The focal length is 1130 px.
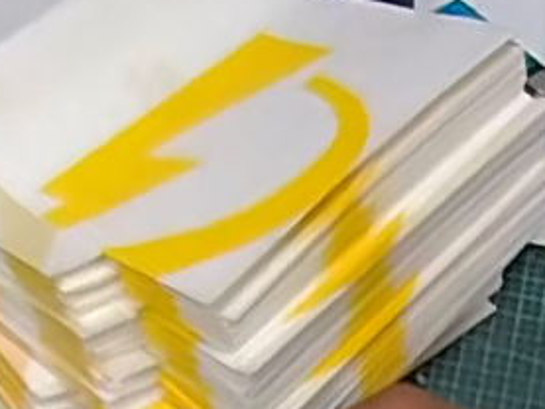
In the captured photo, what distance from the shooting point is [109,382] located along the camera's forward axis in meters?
0.418

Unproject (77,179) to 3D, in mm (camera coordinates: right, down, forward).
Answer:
(-77, -10, 450)

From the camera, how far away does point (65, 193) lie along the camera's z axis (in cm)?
44.5

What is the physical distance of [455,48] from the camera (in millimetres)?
473

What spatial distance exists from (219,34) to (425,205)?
14.0cm

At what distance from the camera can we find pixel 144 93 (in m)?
0.485

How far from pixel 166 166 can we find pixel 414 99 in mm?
113

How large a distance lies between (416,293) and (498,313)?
0.238 feet

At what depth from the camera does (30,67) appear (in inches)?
19.07

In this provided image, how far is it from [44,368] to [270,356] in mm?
106

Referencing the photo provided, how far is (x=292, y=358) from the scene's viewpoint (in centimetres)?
38.8

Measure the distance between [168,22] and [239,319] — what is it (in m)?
0.188

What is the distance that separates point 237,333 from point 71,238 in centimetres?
8.2

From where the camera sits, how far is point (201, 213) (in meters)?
0.407

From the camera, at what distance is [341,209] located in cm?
39.4

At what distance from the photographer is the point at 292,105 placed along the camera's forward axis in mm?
446

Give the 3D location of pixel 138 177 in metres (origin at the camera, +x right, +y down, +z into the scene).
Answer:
(-0.052, -0.010, 0.438)

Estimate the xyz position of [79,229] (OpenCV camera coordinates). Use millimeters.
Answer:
(-72, 9, 425)
